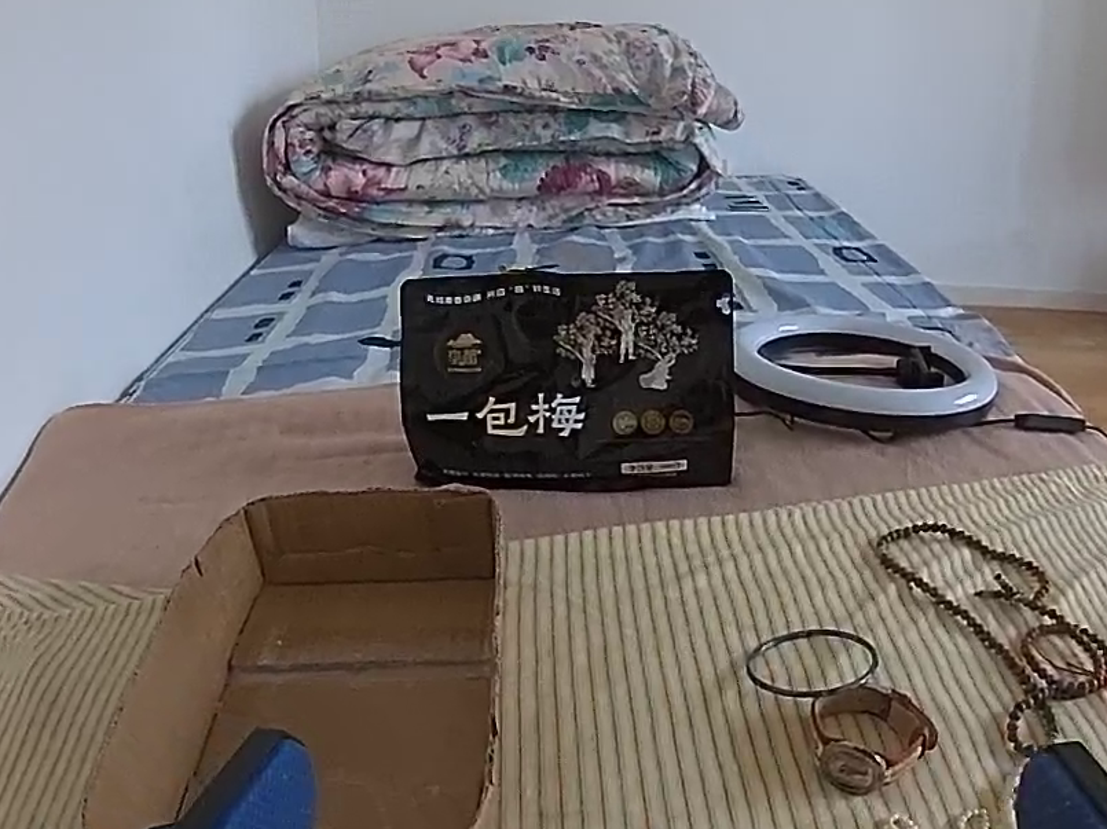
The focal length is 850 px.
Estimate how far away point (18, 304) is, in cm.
59.9
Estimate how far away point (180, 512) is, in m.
0.566
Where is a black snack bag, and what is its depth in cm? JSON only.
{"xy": [568, 385], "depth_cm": 58.5}
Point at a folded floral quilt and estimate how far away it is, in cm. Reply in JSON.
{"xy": [495, 131], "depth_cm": 119.7}
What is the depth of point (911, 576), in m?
0.504
